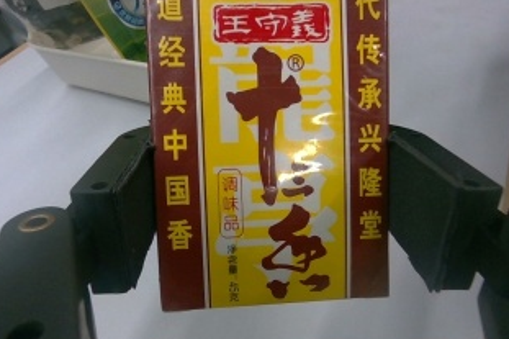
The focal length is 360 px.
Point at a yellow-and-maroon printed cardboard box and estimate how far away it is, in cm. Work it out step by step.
Location: (267, 41)
Opposite edges: (155, 140), (384, 139)
Apparent span = √((384 − 155)² + (140 − 139)²) = 229 px
Real span ≈ 6.2 cm
Distance from the camera = focal length × real span / apparent span = 360 × 6.2 / 229 = 9.7 cm
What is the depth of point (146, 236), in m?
0.088
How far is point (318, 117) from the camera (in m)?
0.095
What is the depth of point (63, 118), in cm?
31.8
